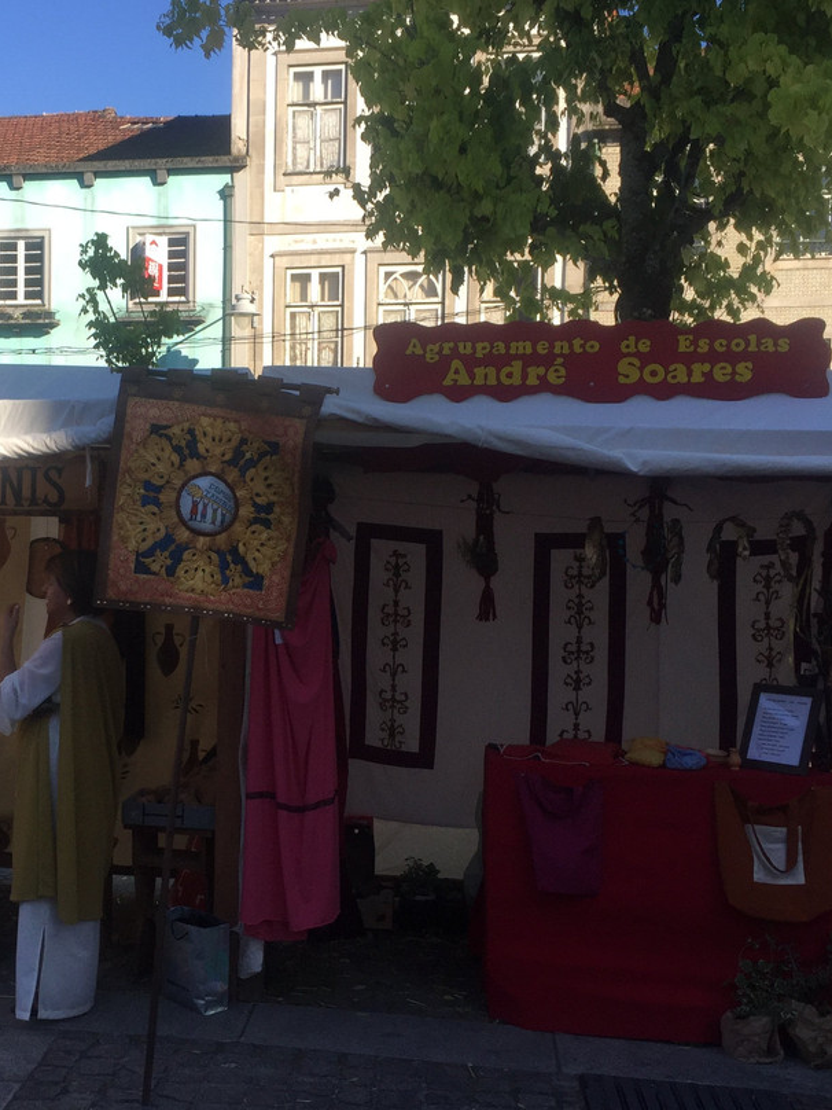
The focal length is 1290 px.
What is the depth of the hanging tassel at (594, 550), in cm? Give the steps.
Edges: (594, 516), (594, 584)
True size ~ 30.2 cm
Size in pixels = 584 - 516 = 68 px
Distance = focal length * true size / size in pixels = 1290 * 30.2 / 68 = 572.9 cm
